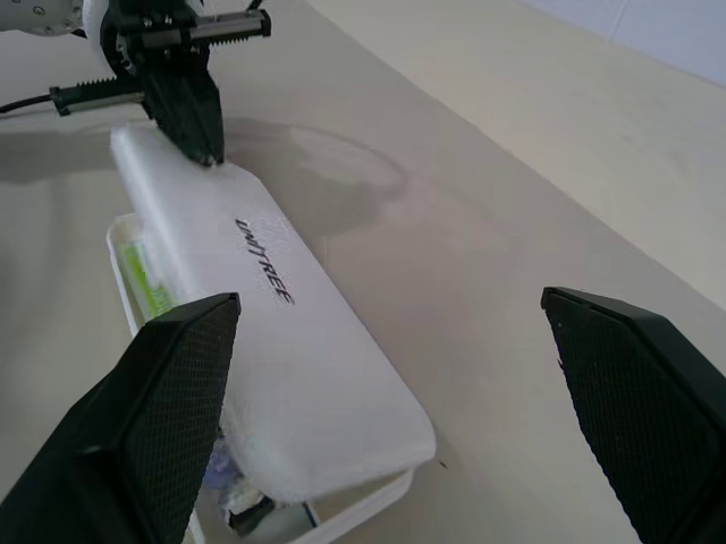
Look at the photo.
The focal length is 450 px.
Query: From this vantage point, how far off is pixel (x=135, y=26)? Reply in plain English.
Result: Pixel (x=135, y=26) sits 8.8 in from the camera.
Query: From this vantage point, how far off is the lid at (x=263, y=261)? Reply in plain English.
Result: The lid at (x=263, y=261) sits 8.2 in from the camera.
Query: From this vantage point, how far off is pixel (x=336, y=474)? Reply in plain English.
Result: Pixel (x=336, y=474) sits 5.5 in from the camera.
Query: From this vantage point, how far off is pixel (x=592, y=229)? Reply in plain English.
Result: Pixel (x=592, y=229) sits 12.6 in from the camera.
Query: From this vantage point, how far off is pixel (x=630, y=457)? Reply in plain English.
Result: Pixel (x=630, y=457) sits 2.8 in from the camera.
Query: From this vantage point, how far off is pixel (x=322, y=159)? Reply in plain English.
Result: Pixel (x=322, y=159) sits 13.7 in from the camera.
